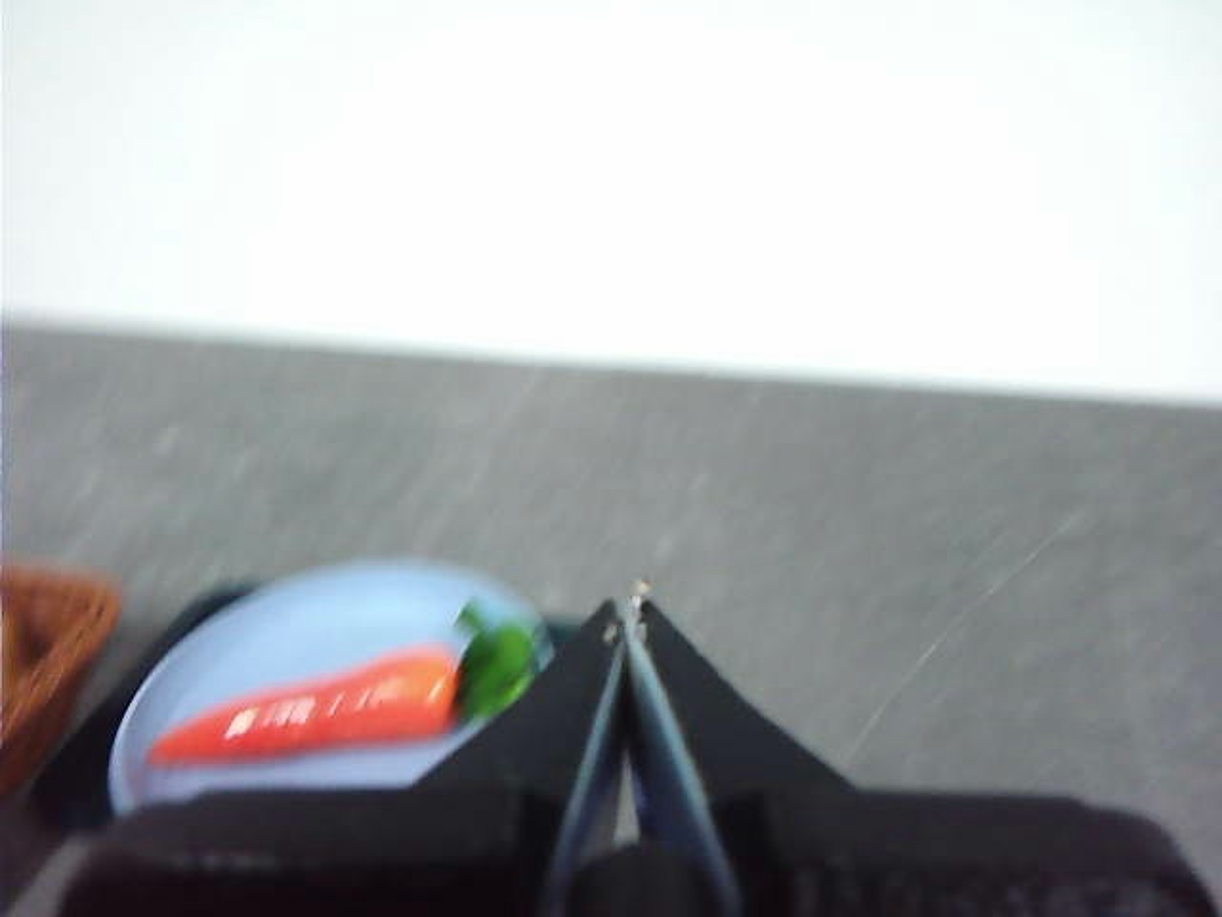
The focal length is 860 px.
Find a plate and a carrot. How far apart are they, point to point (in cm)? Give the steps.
Plate: pixel (287, 640), depth ≈ 46.7 cm
Carrot: pixel (316, 705), depth ≈ 40.1 cm
Offset in the image plane ≈ 4.2 cm
Depth offset = 46.7 − 40.1 = 6.6 cm
Total distance = √(offset in the image plane² + depth offset²) = √(4.2² + 6.6²) = 7.8 cm
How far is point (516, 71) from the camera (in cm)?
70.5
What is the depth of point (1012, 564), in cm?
55.9
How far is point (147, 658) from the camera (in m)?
0.474
